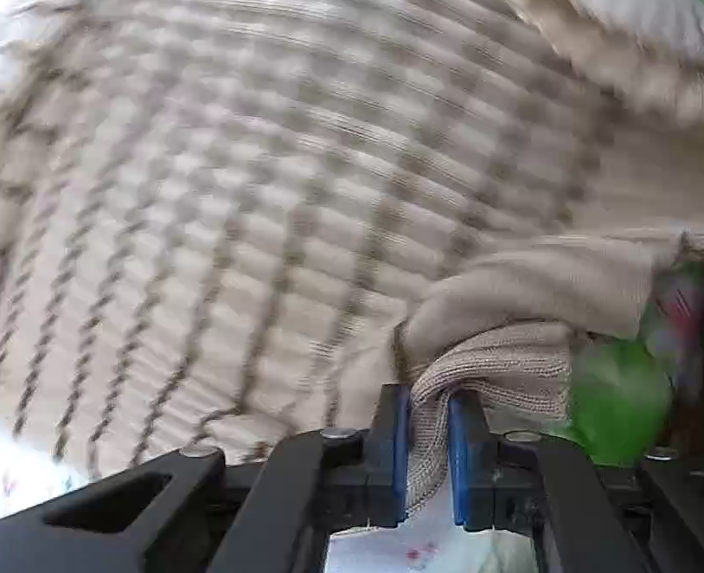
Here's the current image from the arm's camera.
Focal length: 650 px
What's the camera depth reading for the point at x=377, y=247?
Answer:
Estimated at 231 millimeters.
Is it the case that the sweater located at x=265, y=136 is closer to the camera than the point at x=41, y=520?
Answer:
no
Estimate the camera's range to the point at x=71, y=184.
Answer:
That's 296 millimeters.
